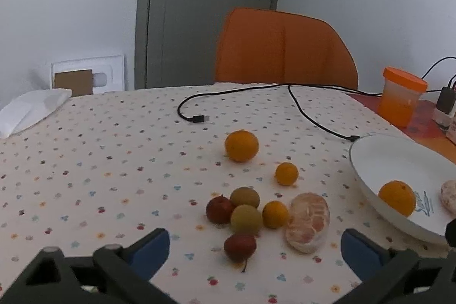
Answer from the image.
If the photo is rotated 90 degrees clockwise, which ends up farther right: the orange-lidded cup at [403, 89] or the dark red fruit at [220, 208]?
a. the orange-lidded cup
b. the dark red fruit
a
Sweeping your eyes across this photo in one direction, from which side, right or left, should you start so that the dark red fruit at [220, 208] is seen before the orange-lidded cup at [403, 89]?
a. right
b. left
b
Which horizontal direction in the camera image points from the dark red fruit at [220, 208] toward the orange-lidded cup at [403, 89]: right or left?
a. left
b. right
b
Suppose a depth sensor read the dark red fruit at [220, 208] as exactly as far away as the orange-lidded cup at [403, 89], and the reading for the orange-lidded cup at [403, 89] was accurate. Was the reading for the dark red fruit at [220, 208] too high or too low?
a. too high
b. too low
a
